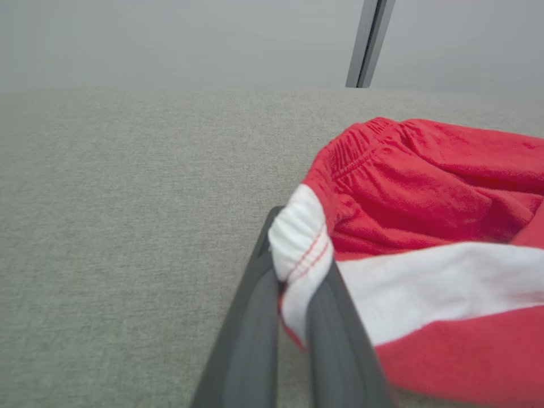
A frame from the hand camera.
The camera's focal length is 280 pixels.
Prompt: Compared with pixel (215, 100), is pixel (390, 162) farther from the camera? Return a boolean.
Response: False

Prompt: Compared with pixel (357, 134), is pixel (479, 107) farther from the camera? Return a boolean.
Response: True

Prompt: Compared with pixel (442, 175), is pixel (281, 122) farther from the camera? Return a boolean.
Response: True

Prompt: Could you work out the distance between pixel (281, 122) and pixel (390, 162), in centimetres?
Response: 14.4 centimeters

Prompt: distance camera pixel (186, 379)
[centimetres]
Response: 13.2 centimeters

